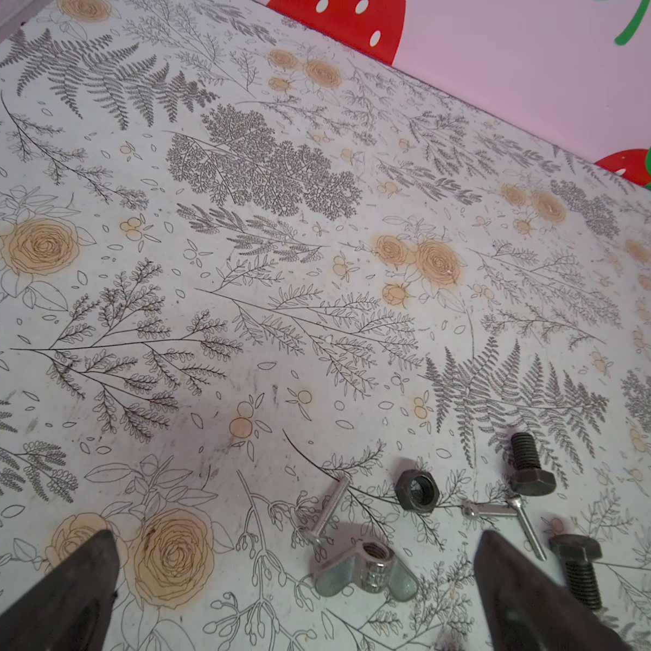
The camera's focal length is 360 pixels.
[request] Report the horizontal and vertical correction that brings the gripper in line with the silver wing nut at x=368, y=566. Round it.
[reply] 3 cm to the right, 9 cm down.
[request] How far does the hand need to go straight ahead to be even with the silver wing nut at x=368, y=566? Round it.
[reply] 5 cm.
